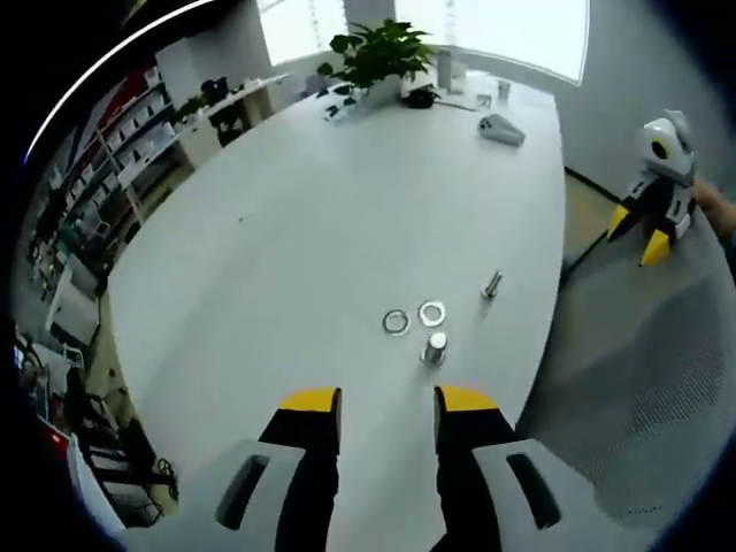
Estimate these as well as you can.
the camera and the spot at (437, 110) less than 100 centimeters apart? Yes
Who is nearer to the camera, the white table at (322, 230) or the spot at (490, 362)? spot at (490, 362)
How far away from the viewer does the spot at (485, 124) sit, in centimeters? 53.3
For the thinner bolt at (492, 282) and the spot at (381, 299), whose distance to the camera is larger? spot at (381, 299)
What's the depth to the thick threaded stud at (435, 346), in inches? 8.9
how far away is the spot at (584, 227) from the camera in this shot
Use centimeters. 149.7
